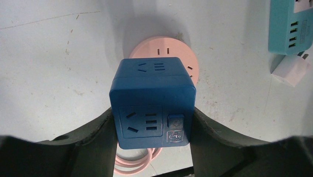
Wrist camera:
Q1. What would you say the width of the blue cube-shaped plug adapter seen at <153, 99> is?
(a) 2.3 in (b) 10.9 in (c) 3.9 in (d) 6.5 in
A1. a

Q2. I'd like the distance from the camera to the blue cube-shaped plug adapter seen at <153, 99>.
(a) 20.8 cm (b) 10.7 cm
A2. b

